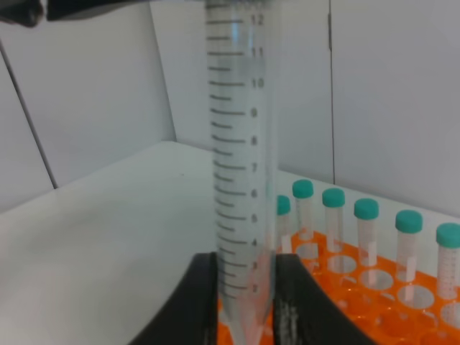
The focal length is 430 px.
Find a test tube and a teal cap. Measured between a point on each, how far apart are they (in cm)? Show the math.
Test tube: at (410, 221), depth ≈ 35.6 cm
Teal cap: at (448, 233), depth ≈ 33.8 cm
Difference in the image plane ≈ 2.3 cm
Depth difference = 35.6 − 33.8 = 1.8 cm
Total distance = √(difference in the image plane² + depth difference²) = √(2.3² + 1.8²) = 2.9 cm
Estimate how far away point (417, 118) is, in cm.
52.5
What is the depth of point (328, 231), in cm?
41.9
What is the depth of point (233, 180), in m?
0.10
